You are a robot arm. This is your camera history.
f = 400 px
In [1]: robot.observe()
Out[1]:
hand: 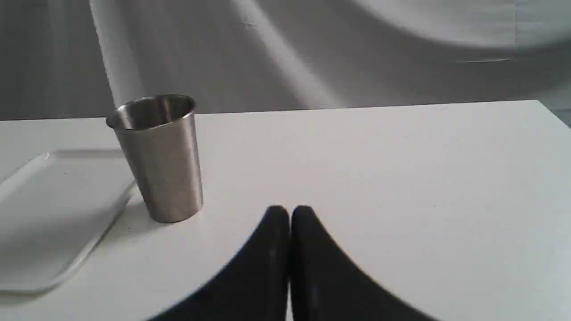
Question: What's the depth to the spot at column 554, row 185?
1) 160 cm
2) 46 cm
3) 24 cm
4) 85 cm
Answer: 2

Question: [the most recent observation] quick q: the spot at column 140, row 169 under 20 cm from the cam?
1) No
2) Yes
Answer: 1

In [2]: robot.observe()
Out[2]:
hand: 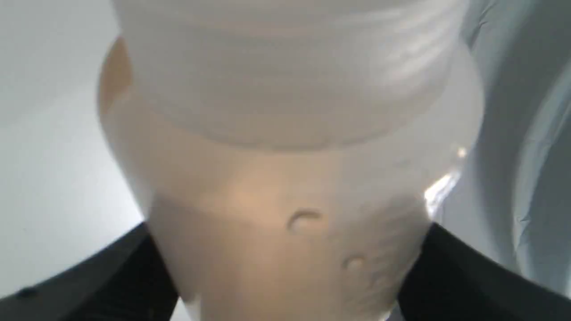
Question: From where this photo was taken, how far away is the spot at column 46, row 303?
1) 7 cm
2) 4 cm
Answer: 1

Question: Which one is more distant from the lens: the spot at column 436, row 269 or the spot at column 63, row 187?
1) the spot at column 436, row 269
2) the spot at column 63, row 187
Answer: 2

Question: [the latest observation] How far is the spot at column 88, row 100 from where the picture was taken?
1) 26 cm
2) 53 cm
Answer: 1

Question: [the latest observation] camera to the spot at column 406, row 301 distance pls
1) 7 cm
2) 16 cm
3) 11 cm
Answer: 3

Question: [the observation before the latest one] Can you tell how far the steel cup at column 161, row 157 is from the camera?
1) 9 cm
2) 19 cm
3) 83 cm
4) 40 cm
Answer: 4

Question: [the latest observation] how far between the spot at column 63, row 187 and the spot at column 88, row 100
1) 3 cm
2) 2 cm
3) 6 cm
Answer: 3

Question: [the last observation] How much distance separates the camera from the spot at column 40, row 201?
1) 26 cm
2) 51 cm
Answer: 1

